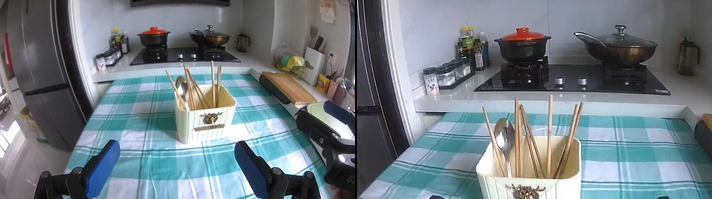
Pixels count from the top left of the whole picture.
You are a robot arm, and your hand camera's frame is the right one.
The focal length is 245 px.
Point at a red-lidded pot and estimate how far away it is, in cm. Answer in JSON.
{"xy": [522, 45], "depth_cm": 97.8}
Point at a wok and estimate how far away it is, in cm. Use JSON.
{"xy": [619, 49], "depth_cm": 85.9}
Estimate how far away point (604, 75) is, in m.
1.000
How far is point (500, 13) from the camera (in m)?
1.250
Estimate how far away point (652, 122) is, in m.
0.739
